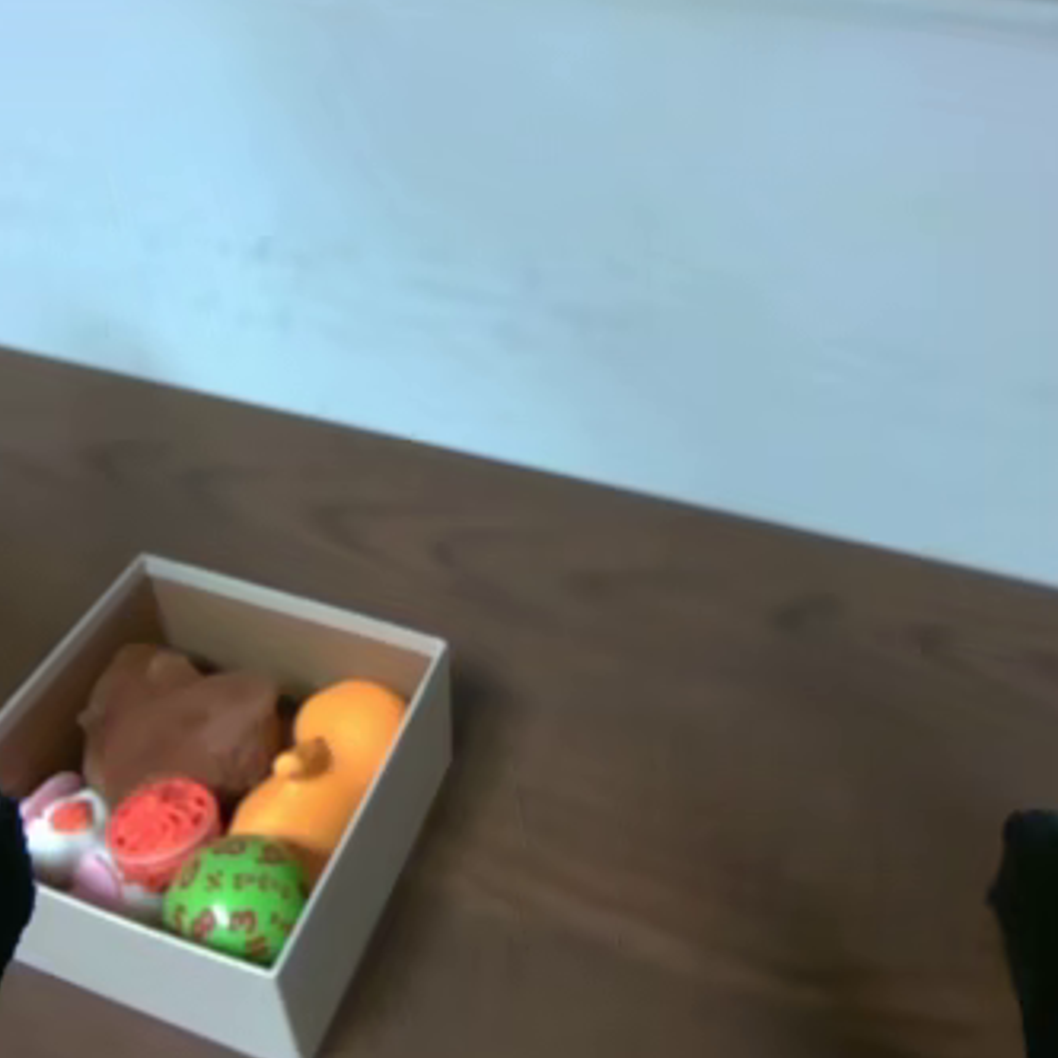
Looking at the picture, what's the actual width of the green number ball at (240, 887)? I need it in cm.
5.6 cm
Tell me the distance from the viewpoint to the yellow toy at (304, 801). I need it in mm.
493 mm
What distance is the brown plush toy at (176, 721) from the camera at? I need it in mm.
516 mm
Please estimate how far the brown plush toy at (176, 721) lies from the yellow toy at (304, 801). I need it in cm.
7.9 cm
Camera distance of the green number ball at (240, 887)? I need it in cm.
43.4 cm
